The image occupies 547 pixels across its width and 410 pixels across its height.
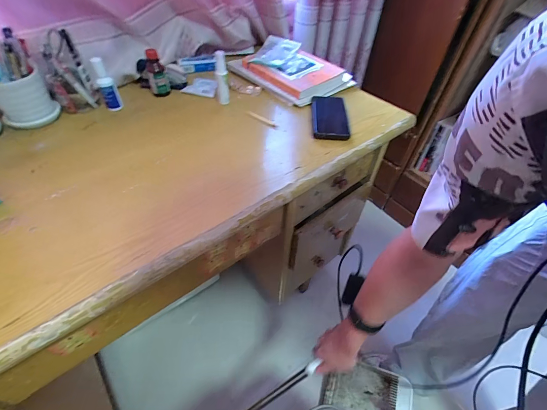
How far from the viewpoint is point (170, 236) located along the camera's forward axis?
40.6 centimetres

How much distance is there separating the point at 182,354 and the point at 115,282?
76.1 centimetres

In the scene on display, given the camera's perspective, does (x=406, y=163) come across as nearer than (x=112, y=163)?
No

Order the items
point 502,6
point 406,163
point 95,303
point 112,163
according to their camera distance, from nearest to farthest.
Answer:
point 95,303 → point 112,163 → point 502,6 → point 406,163

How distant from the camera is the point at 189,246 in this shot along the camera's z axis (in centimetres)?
40.1

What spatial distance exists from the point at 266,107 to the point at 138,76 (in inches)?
13.45

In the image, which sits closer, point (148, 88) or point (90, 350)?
point (90, 350)

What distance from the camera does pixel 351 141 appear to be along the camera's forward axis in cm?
57.6

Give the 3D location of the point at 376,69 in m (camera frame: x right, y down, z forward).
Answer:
(0.460, -0.607, 1.236)

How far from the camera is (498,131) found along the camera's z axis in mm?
212

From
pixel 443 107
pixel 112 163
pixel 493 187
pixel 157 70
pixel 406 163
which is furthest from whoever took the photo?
pixel 406 163

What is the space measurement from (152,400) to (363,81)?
1.45m

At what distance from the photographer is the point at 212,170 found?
0.48m

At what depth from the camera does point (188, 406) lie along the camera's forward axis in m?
0.93

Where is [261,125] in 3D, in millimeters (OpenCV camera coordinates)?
(-28, -176, 615)

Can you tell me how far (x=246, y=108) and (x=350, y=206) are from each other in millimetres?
408

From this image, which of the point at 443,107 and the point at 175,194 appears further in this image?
the point at 443,107

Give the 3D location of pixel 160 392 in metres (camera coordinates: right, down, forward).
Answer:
(-0.371, 0.614, 0.907)

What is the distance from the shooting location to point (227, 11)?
73.5 cm

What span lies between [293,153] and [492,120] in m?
0.35

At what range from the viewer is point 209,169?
0.48 meters

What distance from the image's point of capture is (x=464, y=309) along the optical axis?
604 mm

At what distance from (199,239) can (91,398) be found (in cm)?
61.9
